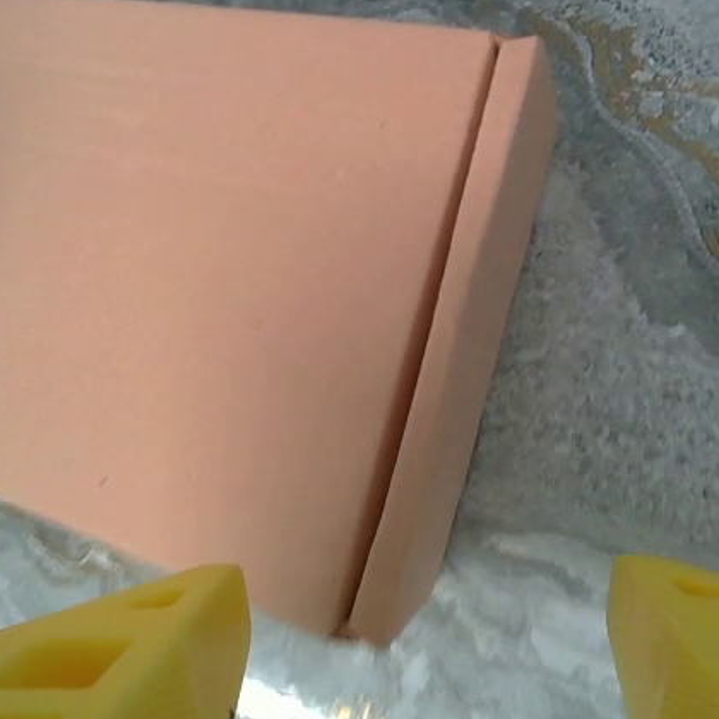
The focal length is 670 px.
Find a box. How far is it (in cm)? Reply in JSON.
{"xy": [199, 250], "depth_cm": 12.0}
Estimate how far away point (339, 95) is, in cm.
11.6
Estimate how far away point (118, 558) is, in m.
0.167
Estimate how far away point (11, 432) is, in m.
0.127
